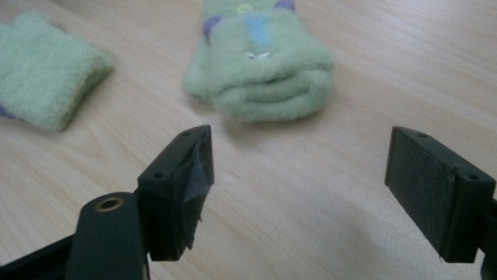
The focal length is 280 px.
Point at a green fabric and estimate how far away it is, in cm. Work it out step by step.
Pixel: (53, 66)
Edge pixels: (15, 116), (63, 33)
Span in the image = sqrt((63 - 15)**2 + (116 - 33)**2) = 96 px
Real span ~ 5.9 cm
Distance = focal length * real span / span in the image = 280 * 5.9 / 96 = 17.2 cm
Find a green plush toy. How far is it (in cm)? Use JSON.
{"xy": [259, 71], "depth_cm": 14.4}
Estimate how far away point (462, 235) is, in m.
0.068
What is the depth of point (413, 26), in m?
0.187
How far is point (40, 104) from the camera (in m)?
0.155
